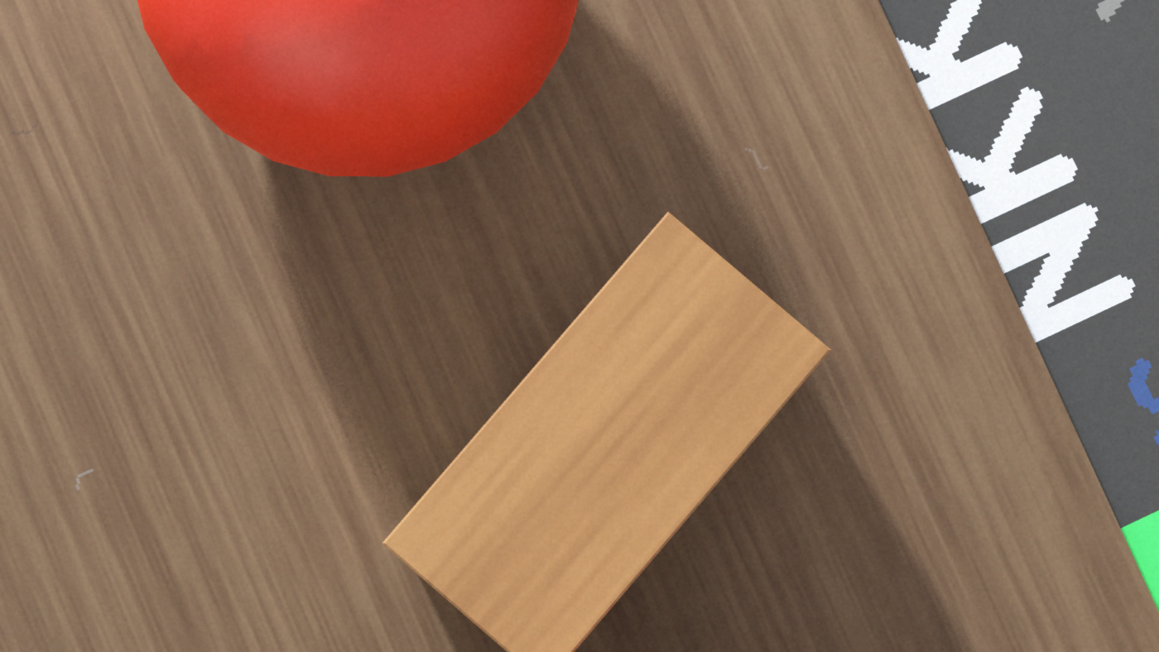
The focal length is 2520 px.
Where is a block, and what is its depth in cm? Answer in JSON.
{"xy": [607, 445], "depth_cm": 35.1}
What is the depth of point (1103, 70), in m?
0.405
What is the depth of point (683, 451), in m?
0.351
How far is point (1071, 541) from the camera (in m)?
0.395
